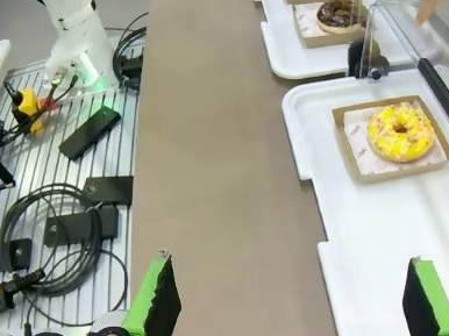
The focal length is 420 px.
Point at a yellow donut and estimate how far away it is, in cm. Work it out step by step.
Location: (400, 130)
Edges: (369, 133), (434, 133)
Size in pixels = 434 - 369 = 65 px
Physical size ≈ 9.4 cm
Depth = focal length × physical size / size in pixels = 420 × 9.4 / 65 = 60.7 cm
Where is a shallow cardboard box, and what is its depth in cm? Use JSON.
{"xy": [337, 113], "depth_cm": 61.8}
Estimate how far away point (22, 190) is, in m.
0.812
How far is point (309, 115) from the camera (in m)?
0.647
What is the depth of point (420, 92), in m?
0.653
